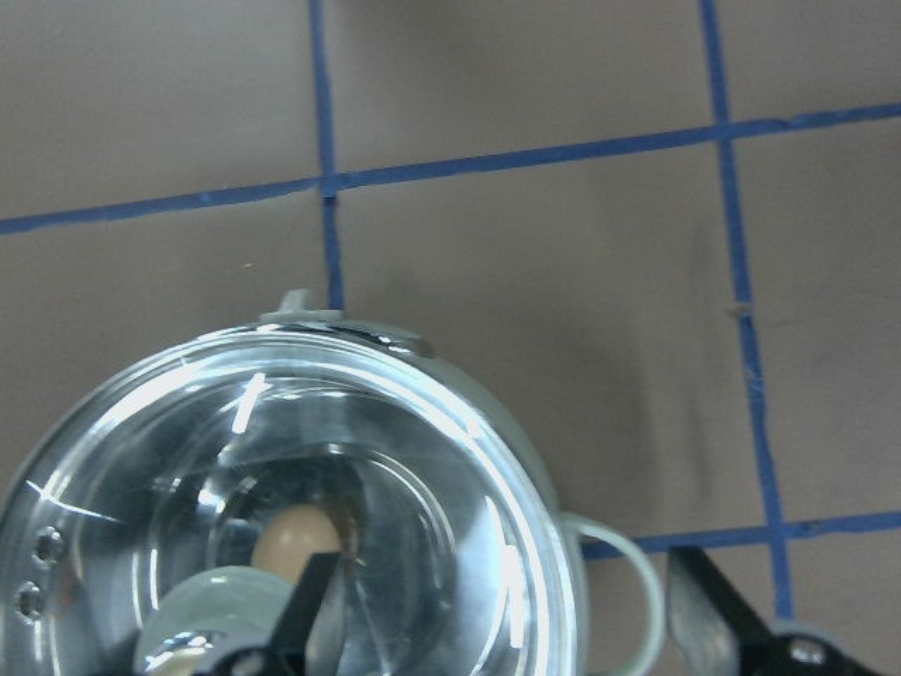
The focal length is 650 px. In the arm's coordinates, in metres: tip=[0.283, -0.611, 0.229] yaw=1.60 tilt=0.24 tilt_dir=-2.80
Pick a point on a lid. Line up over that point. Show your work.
Lid: at (158, 486)
Going straight down, the gripper lands at: (505, 518)
Gap right in the picture ≈ -0.175 m
Gap up in the picture ≈ 0.010 m
Picture right, in the arm's axes = (cos(yaw), sin(yaw)) = (cos(1.60), sin(1.60)) = (-0.029, 1.000)
Picture up, in the arm's axes = (-sin(yaw), cos(yaw)) = (-1.000, -0.029)
Move = gap right × picture right + gap up × picture up = -0.175 × (-0.029, 1.000) + 0.010 × (-1.000, -0.029) = (-0.005, -0.175) m
New position = tip + move = (0.283, -0.611) + (-0.005, -0.175) = (0.278, -0.786) m
Distance to move = √((-0.005)² + (-0.175)²) = 0.175 m
Lined up before the move (within 0.02 m)? 0.175 ≥ 0.02, so no
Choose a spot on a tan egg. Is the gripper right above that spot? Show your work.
Tan egg: at (301, 531)
Going straight down, the gripper lands at: (505, 518)
Gap right in the picture ≈ -0.097 m
Gap up in the picture ≈ -0.012 m
Picture right, in the arm's axes = (cos(yaw), sin(yaw)) = (cos(1.60), sin(1.60)) = (-0.029, 1.000)
Picture up, in the arm's axes = (-sin(yaw), cos(yaw)) = (-1.000, -0.029)
Move = gap right × picture right + gap up × picture up = -0.097 × (-0.029, 1.000) + (-0.012) × (-1.000, -0.029) = (0.015, -0.097) m
New position = tip + move = (0.283, -0.611) + (0.015, -0.097) = (0.298, -0.708) m
Distance to move = √(0.015² + (-0.097)²) = 0.098 m
Lined up (within 0.02 m)? 0.098 ≥ 0.02, so no
